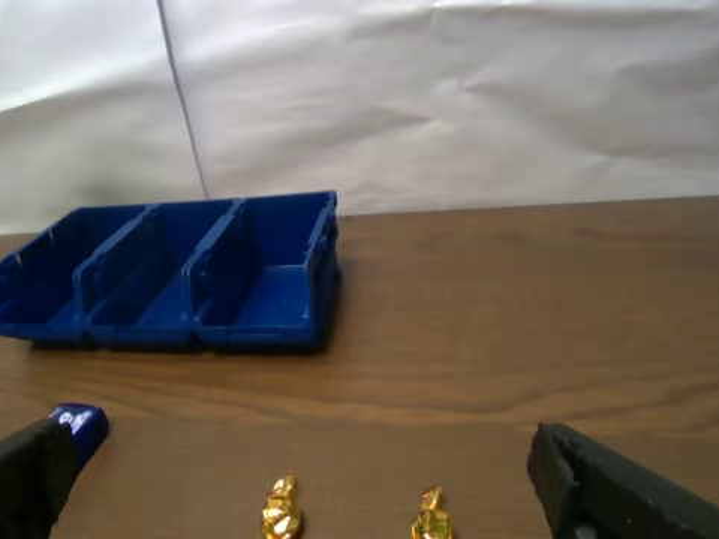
- how should the end effector move to reach the gold candy at (282, 511), relative to itself
(in centimeters) Use a full sentence.
- Relative to the gripper's fingertips, the gold candy at (282, 511) is positioned 1.6cm left, 16.8cm down and 10.1cm forward.
- For alignment with the blue tray at (225, 270), would you move the gripper left or right? Use a full sentence.
- To reach the blue tray at (225, 270), the hand has to go left.
- If the end effector travels 60cm straight along where it's pointed, does it stop short of the blue tray at (225, 270)?
- nope
